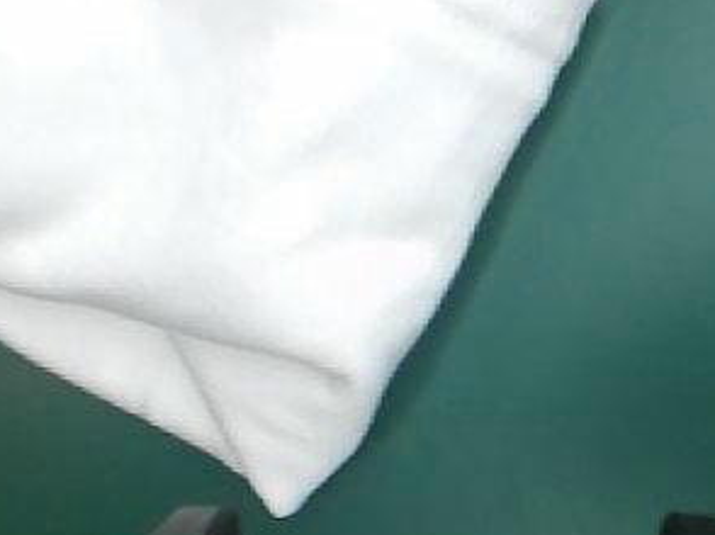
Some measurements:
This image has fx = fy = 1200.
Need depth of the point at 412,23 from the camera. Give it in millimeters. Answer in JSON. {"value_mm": 271}
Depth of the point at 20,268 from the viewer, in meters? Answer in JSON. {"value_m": 0.291}
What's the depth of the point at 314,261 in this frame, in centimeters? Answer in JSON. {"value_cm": 27.3}
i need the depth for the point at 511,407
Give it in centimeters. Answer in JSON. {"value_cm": 26.7}
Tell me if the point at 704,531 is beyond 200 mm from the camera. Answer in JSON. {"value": false}
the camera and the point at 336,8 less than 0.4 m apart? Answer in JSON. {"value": true}
